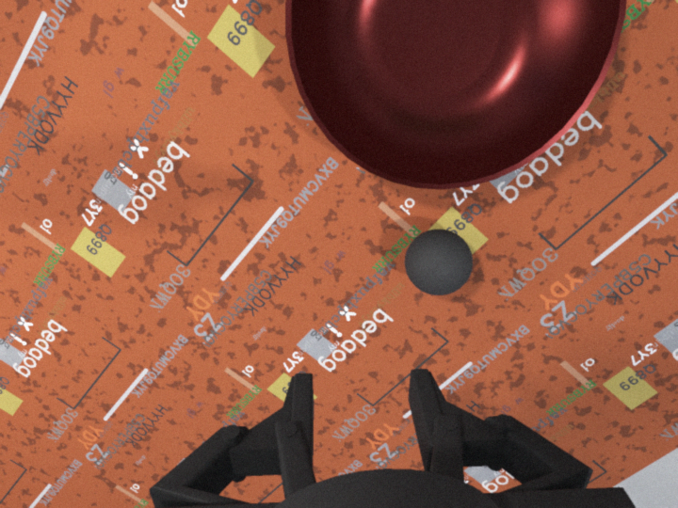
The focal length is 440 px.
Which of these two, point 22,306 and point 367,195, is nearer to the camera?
point 367,195

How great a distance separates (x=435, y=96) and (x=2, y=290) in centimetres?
35.2

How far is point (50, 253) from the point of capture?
13.00 inches

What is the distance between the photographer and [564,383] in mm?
338

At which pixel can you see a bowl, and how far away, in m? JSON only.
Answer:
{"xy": [448, 80], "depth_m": 0.262}

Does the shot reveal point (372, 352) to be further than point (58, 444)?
No

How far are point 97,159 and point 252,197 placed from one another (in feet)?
0.355

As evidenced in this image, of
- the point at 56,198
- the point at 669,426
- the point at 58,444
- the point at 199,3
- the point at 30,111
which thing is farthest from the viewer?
the point at 58,444

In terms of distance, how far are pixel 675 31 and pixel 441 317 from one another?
219 mm

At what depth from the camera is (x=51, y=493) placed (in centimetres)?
42.9

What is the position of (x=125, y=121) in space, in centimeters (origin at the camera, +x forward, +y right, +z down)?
(28.9, -13.9, -8.6)

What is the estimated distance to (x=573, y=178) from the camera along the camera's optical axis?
28.1cm

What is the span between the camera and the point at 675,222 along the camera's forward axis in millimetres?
286

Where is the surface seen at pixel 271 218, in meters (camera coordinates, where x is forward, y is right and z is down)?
(0.307, -0.047, -0.024)

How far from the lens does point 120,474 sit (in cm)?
41.2

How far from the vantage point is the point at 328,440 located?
0.377m

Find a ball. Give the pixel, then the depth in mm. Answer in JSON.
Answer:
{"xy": [438, 261], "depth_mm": 265}

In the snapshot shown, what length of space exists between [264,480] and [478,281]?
0.264 m

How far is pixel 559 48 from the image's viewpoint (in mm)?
238
